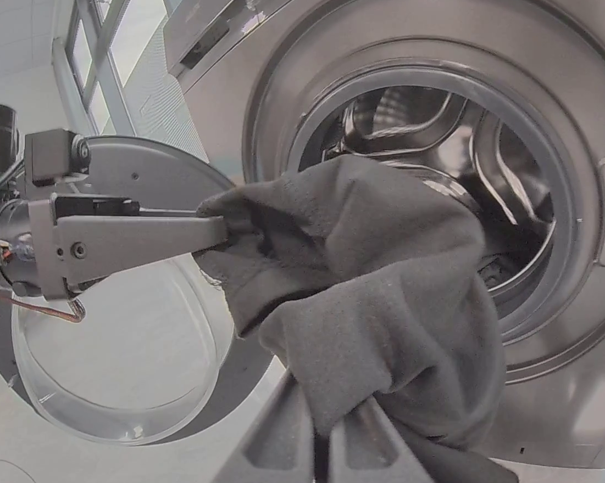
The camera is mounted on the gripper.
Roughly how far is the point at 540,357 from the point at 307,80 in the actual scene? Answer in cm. Straight line: 38.9 centimetres.
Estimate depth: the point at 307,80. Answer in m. 0.262 metres or so.
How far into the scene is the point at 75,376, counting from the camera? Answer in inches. The depth is 12.3 inches.
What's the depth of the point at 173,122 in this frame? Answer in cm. Roughly 165.0 centimetres from the viewpoint.
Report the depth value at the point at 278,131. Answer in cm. I'd estimate 32.1 centimetres.
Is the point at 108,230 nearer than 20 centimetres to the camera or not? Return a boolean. True
